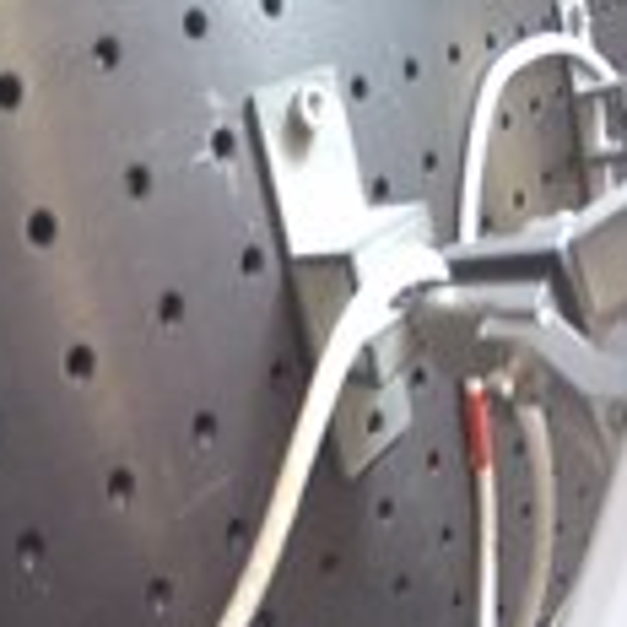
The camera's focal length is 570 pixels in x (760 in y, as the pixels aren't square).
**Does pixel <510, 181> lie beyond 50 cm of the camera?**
no

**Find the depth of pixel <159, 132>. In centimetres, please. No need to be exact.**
13

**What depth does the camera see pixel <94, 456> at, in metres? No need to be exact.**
0.12

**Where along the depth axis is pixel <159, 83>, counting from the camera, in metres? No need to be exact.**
0.13

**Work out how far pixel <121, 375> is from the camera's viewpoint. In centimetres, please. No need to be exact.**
13

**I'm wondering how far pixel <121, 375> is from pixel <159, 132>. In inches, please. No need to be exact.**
2

